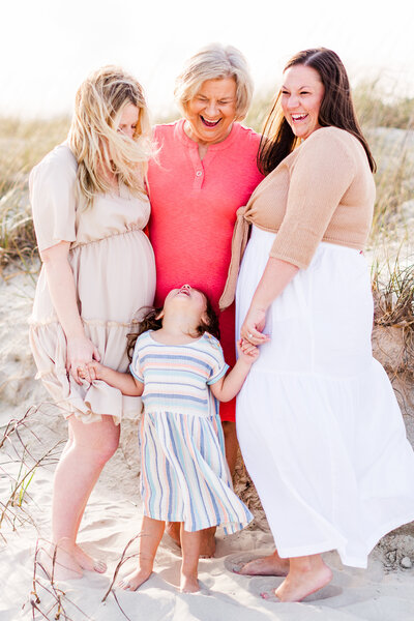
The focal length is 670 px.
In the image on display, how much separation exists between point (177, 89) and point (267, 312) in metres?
1.09

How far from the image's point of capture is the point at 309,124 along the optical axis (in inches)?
113

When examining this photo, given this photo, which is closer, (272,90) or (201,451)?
(201,451)

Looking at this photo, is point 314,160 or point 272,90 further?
point 272,90

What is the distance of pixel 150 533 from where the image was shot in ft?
9.60

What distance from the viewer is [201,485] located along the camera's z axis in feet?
9.21

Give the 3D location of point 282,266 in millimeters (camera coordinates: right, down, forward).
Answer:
(302, -177, 2697)

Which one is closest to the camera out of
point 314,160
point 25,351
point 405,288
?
point 314,160

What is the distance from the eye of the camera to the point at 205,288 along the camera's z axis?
3084 mm

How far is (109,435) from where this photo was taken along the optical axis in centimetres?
293

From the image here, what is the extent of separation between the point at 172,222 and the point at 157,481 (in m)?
1.15

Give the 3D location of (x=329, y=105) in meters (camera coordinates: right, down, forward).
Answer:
(0.51, -0.86, 2.80)

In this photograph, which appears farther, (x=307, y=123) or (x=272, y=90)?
(x=272, y=90)

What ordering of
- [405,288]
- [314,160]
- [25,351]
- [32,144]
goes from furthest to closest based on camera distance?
1. [32,144]
2. [25,351]
3. [405,288]
4. [314,160]

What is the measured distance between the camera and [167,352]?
281cm

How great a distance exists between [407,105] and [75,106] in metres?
4.91

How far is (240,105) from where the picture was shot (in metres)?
3.02

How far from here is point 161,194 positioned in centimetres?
305

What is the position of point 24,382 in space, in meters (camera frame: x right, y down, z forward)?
(-1.26, 0.50, 4.62)

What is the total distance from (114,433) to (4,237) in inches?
114

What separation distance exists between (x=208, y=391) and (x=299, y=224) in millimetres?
816

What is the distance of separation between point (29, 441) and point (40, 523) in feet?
3.34

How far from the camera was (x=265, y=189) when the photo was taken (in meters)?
2.85
